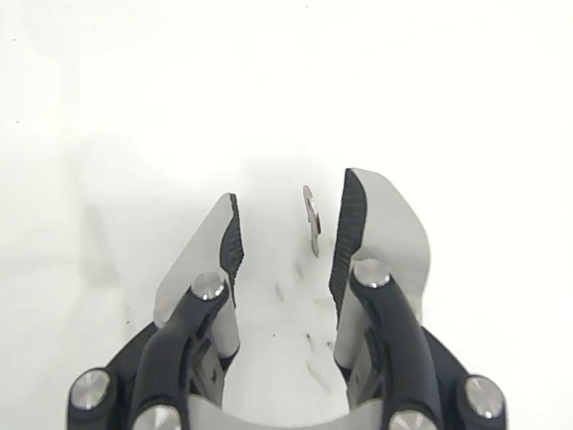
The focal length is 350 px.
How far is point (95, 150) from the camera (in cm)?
14.1
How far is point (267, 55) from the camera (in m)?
0.150
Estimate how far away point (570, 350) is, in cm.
16.1
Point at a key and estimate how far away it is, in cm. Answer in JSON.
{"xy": [314, 225], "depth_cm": 14.8}
